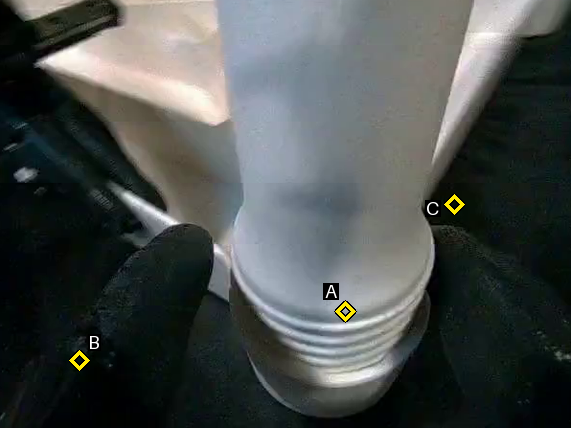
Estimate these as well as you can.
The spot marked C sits 18.9 centimetres from the camera.
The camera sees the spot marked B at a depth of 5.7 centimetres.
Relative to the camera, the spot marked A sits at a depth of 7.4 centimetres.
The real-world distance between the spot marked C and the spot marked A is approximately 13.9 centimetres.
